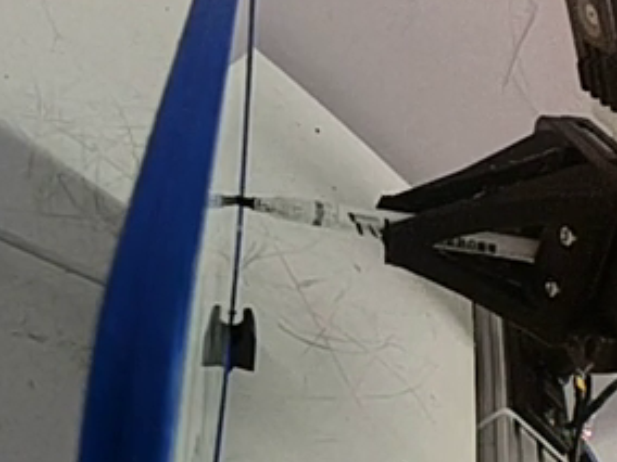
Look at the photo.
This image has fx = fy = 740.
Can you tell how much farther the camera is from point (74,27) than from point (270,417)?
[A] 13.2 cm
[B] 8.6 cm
[A]

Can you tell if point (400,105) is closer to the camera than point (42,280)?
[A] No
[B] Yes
[A]

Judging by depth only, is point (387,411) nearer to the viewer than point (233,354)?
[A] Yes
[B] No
[B]

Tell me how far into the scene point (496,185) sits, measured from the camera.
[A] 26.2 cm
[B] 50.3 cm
[A]

